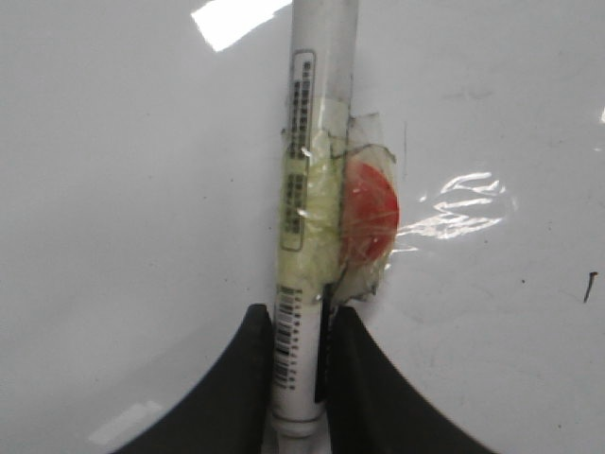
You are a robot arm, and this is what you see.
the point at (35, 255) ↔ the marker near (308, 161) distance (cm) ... 8.4
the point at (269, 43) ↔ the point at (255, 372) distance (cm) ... 9.3
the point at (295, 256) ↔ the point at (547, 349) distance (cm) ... 7.7
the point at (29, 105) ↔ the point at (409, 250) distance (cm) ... 11.6
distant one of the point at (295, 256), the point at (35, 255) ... point at (35, 255)
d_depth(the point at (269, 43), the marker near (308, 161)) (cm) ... 3.1
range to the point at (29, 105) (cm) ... 13.5
